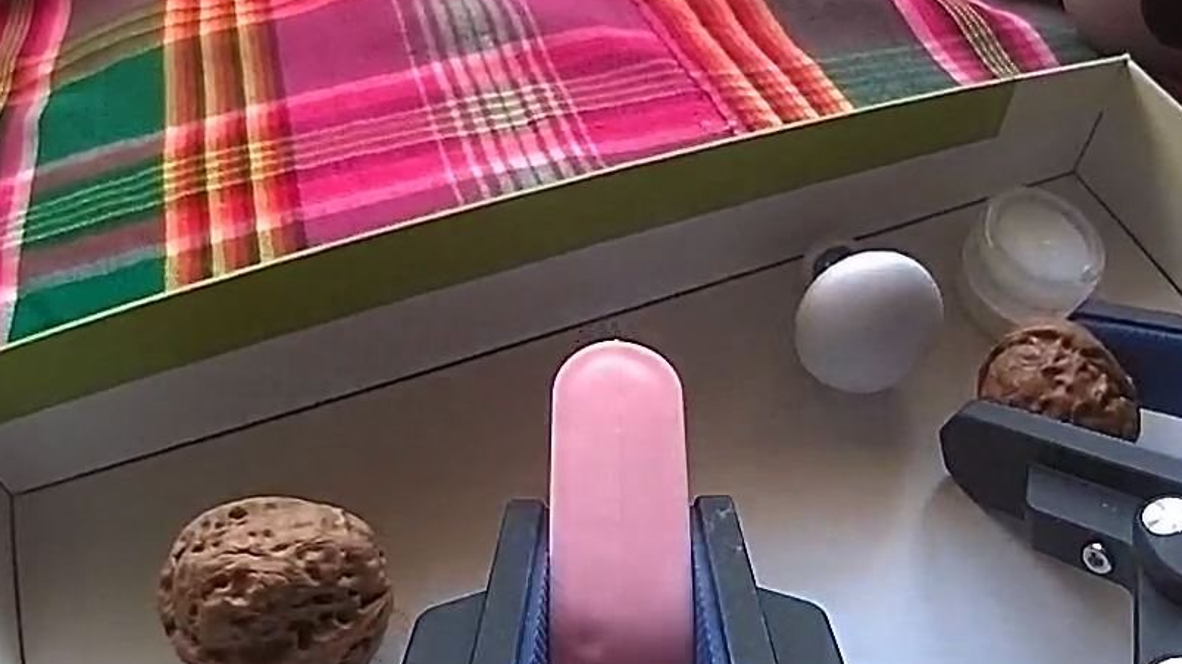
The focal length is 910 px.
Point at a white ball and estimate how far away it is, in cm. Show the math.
Pixel: (872, 313)
Edges: (833, 387), (900, 253)
Size in pixels = sqrt((900 - 833)^2 + (387 - 253)^2) = 150 px
Actual size: about 2.5 cm
Depth = focal length * actual size / size in pixels = 910 * 2.5 / 150 = 15.2 cm
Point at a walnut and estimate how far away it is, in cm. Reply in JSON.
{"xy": [275, 598], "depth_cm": 10.1}
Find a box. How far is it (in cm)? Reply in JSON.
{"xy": [381, 373], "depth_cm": 14.9}
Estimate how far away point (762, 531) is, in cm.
13.9
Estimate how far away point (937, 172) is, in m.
0.173
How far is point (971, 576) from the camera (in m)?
0.134
